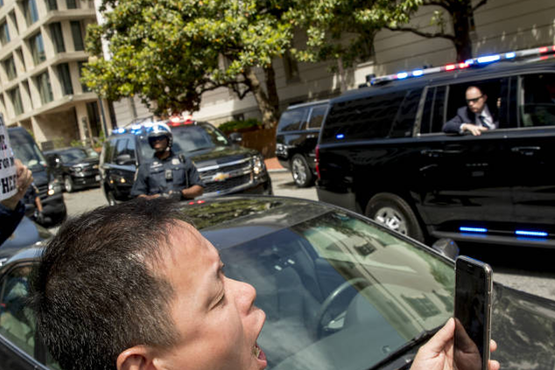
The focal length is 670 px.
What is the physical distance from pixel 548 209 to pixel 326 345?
4097mm

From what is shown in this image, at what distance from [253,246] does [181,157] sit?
5.13m

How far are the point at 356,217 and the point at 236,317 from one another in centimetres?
270

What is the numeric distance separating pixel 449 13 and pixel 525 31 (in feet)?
7.63

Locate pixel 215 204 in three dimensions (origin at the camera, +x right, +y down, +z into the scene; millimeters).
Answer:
(-378, 118, 4062)

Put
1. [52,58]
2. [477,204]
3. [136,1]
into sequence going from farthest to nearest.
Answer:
[52,58] > [136,1] > [477,204]

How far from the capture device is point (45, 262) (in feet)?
4.03

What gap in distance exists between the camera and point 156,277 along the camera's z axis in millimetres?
1145

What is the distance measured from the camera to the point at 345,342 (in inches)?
111

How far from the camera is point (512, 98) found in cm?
659

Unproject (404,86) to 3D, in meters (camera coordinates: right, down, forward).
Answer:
(1.40, -1.09, 7.59)

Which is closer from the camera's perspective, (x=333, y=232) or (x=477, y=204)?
(x=333, y=232)

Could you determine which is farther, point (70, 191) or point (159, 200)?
point (70, 191)

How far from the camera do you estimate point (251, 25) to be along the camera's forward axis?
20678 mm

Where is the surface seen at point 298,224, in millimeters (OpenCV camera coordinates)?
(107, 208, 3514)

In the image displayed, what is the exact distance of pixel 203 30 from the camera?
20321mm

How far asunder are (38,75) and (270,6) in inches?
1388

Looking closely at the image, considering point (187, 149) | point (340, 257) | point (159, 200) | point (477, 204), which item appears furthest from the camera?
point (187, 149)

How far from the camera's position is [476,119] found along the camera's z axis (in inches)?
277

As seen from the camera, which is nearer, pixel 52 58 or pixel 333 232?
pixel 333 232

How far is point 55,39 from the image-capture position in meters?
48.1

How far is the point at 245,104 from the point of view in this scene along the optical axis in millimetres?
30712

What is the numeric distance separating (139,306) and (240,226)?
229 centimetres
